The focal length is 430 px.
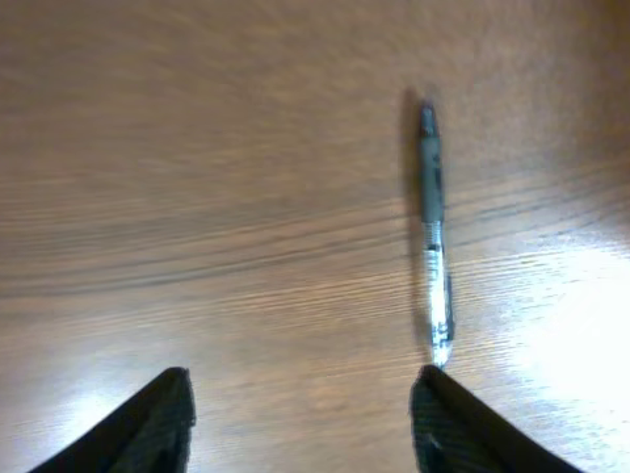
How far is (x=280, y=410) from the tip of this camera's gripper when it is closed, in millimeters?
158

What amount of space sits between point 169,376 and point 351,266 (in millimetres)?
140

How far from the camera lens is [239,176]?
203 mm

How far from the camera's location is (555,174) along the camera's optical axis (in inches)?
8.31

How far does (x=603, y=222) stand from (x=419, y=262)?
0.316ft

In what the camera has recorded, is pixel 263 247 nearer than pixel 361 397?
Yes

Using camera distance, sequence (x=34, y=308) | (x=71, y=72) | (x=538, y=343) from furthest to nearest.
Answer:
(x=538, y=343) → (x=34, y=308) → (x=71, y=72)

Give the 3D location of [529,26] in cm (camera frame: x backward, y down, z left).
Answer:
(-19.2, -9.4, -9.7)

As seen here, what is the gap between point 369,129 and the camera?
200mm

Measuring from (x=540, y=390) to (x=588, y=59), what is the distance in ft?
0.58

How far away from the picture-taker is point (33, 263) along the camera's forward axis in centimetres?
20.8

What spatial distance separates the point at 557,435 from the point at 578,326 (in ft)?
0.24

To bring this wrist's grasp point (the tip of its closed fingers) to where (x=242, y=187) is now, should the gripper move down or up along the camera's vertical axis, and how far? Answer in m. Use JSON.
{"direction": "up", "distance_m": 0.058}

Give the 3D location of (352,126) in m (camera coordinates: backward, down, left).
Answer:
(-0.199, -0.051, -0.017)

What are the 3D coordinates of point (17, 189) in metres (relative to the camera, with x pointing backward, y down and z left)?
(-0.199, -0.022, 0.142)

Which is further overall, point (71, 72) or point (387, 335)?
point (387, 335)

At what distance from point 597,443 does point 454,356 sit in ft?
0.37

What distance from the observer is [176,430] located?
0.282 feet

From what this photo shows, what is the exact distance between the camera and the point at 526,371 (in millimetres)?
241

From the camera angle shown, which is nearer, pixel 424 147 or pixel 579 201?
pixel 424 147

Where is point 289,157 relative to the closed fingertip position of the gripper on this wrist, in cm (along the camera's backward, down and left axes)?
(-10.6, -7.1, 0.9)

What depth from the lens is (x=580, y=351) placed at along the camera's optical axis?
0.24 m

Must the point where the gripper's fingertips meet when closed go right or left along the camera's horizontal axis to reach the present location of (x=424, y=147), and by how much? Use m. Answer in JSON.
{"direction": "right", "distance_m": 0.053}

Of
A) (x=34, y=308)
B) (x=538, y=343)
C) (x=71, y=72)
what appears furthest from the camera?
(x=538, y=343)

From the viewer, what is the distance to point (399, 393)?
0.785 ft

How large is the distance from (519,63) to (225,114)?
13.7 centimetres

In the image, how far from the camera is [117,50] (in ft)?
0.61
